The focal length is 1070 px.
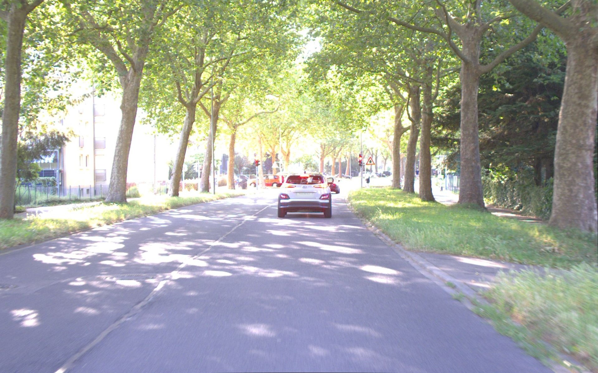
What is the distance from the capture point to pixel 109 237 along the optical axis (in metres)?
26.9

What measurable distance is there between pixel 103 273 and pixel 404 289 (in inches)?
203

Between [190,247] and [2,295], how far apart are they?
30.8ft

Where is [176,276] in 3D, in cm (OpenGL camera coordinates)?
(-187, -144, -1656)

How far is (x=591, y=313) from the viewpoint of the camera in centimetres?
1041

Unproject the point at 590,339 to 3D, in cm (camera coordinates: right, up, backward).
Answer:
(238, -127, -867)

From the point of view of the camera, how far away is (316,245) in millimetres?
24349

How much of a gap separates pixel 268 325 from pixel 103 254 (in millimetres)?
10405

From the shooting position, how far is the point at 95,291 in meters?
14.4

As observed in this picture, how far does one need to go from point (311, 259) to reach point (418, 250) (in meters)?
2.28

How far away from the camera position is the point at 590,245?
2193 cm

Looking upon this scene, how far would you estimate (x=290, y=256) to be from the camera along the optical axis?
20.5 metres

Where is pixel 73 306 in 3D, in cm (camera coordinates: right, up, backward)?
(-267, -147, -1270)

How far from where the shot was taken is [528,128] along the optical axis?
50.5m

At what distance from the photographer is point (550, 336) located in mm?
9709

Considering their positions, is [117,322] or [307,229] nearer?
[117,322]

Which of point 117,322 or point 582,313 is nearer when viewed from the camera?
point 582,313

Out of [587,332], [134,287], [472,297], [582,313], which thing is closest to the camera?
[587,332]

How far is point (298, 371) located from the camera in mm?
8369

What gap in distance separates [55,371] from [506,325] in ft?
14.9

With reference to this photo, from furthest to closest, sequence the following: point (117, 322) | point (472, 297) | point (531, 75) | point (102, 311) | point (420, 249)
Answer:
point (531, 75), point (420, 249), point (472, 297), point (102, 311), point (117, 322)

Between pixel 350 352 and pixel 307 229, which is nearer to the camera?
pixel 350 352

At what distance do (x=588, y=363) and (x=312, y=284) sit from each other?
7.35 meters
